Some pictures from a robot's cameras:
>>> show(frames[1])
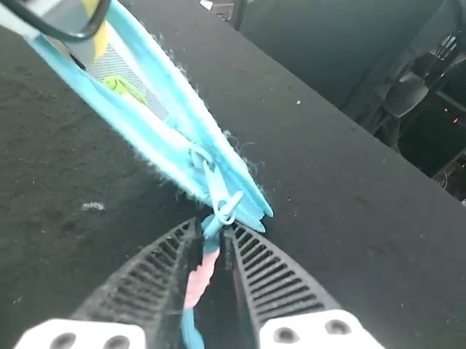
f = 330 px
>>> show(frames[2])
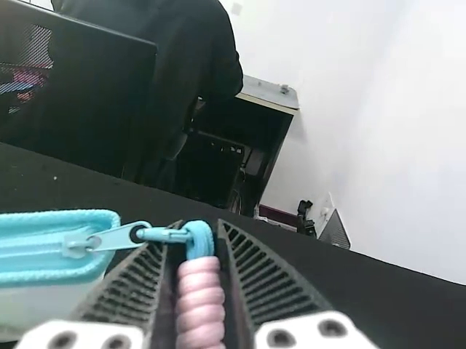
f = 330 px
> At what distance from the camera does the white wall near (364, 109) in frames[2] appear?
Approximately 1.655 meters
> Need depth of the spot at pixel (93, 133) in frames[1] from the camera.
Approximately 0.323 meters
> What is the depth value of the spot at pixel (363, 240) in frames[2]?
Approximately 1.301 meters
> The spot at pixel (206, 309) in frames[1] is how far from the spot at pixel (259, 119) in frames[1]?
Approximately 0.242 meters
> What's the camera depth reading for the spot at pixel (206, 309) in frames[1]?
Approximately 0.244 meters
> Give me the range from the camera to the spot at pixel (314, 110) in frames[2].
Approximately 1.852 meters
